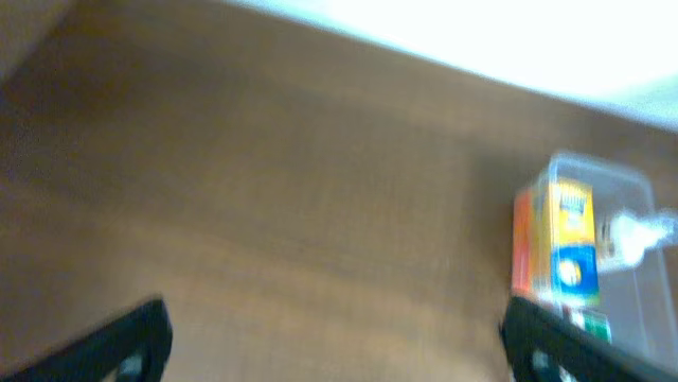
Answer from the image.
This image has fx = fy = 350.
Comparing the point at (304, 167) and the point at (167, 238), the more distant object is the point at (304, 167).
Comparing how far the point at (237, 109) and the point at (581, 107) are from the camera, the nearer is the point at (237, 109).
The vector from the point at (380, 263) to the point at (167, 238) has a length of 276 mm.
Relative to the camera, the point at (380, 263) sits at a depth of 457 mm.
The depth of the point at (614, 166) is 578 mm.
